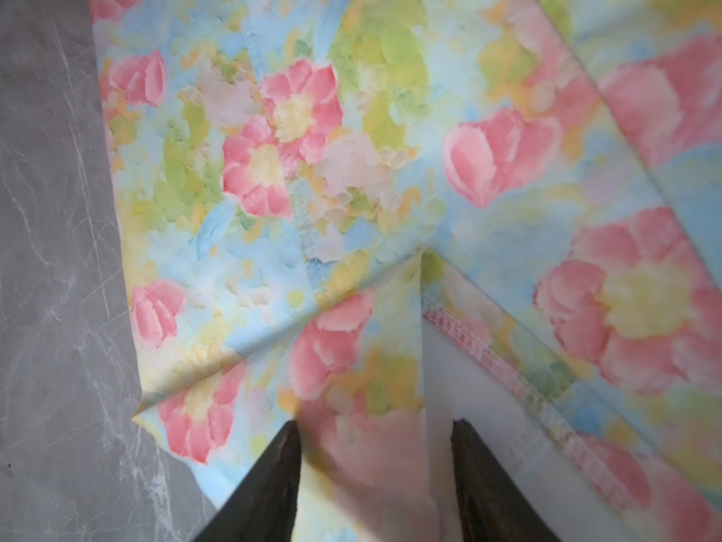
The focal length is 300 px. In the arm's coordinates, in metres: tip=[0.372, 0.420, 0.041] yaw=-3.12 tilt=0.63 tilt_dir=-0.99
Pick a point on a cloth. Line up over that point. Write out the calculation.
Cloth: pixel (538, 175)
Where the gripper would land: (372, 436)
Error right in the image ~ 0.050 m
Error up in the image ~ 0.074 m
Image right, in the arm's axes = (cos(yaw), sin(yaw)) = (cos(-3.12), sin(-3.12)) = (-1.000, -0.022)
Image up, in the arm's axes = (-sin(yaw), cos(yaw)) = (0.022, -1.000)
Move = error right * image right + error up * image up = 0.050 * (-1.000, -0.022) + 0.074 * (0.022, -1.000) = (-0.048, -0.075) m
New position = tip + move = (0.372, 0.420) + (-0.048, -0.075) = (0.324, 0.345) m
Distance to move = sqrt((-0.048)**2 + (-0.075)**2) = 0.089 m
Lined up to begin with (within 0.02 m)? 0.089 >= 0.02, so no
